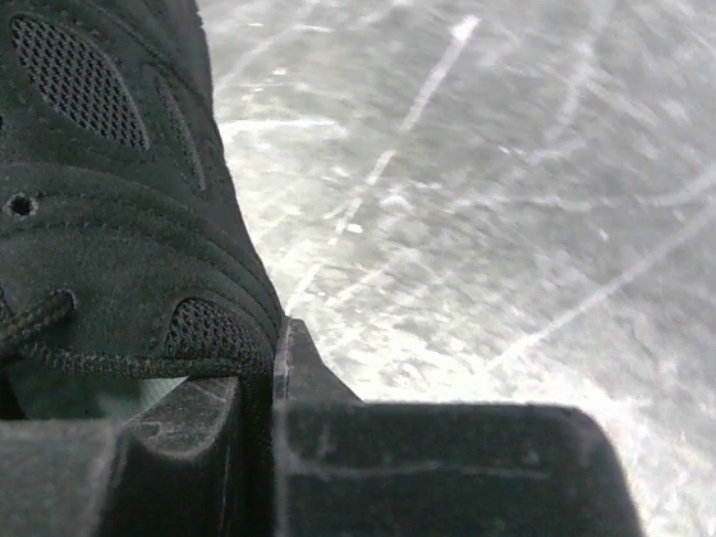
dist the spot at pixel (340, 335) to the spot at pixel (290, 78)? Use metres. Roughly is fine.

0.19m

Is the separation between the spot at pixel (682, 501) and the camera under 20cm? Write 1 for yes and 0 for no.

0

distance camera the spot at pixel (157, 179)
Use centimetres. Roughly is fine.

12cm

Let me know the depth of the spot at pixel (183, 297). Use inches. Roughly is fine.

4in

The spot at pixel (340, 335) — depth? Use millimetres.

410mm

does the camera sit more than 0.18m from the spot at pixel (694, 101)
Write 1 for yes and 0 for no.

1

